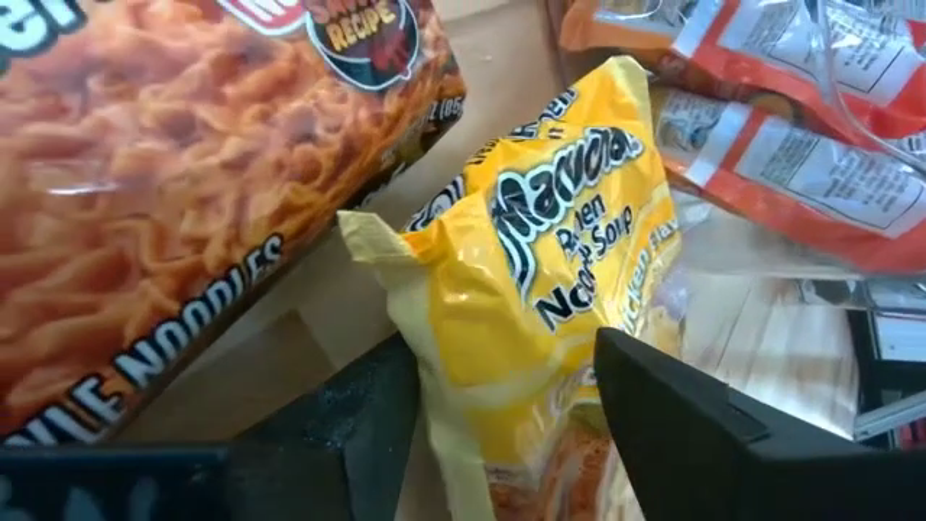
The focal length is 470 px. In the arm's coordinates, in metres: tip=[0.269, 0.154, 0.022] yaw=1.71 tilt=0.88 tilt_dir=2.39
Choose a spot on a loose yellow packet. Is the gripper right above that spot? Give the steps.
Loose yellow packet: at (557, 275)
Where the gripper would land: (510, 347)
Error right in the picture: about -0.001 m
Error up in the picture: about 0.015 m
Picture right, in the arm's axes = (cos(yaw), sin(yaw)) = (cos(1.71), sin(1.71)) = (-0.139, 0.990)
Picture up, in the arm's axes = (-sin(yaw), cos(yaw)) = (-0.990, -0.139)
Move = error right * picture right + error up * picture up = -0.001 * (-0.139, 0.990) + 0.015 * (-0.990, -0.139) = (-0.015, -0.003) m
New position = tip + move = (0.269, 0.154) + (-0.015, -0.003) = (0.254, 0.151) m
Length of the move = sqrt((-0.015)^2 + (-0.003)^2) = 0.015 m
Lined up (within 0.02 m)? 0.015 < 0.02, so yes
